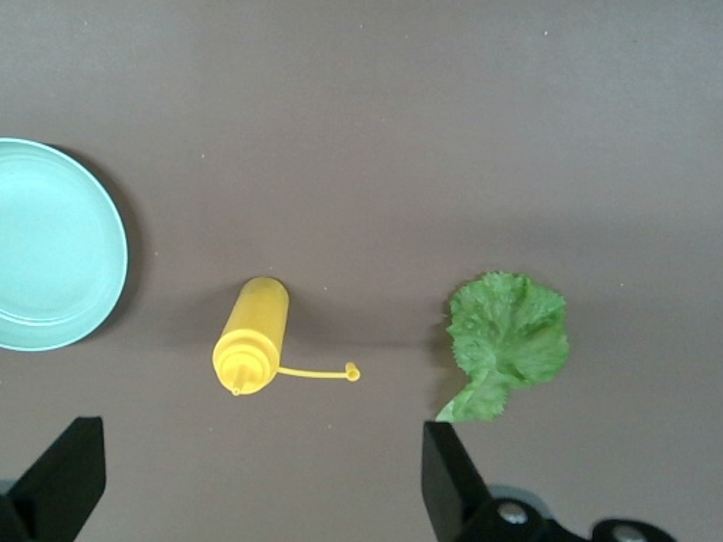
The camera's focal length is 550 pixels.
**Advance the TCP 3 inches along its approach direction: would it remain short of the yellow squeeze bottle near column 249, row 346? (Y/N)**
Y

**gripper-frame offset to the mint-green plate near column 17, row 236, in inches? Number only. Positive means left and up and forward.**
9.9, 0.8, 13.6

**Horizontally speaking, is the yellow squeeze bottle near column 249, row 346 right of the tool tip? (Y/N)**
N

**How far ahead of the fingertips is the lettuce near column 507, row 320, measured along the gripper's pointing direction, in inches? Number only.**
13.5

**Looking at the gripper, is the lettuce near column 507, row 320 off to its left or its right?**
right

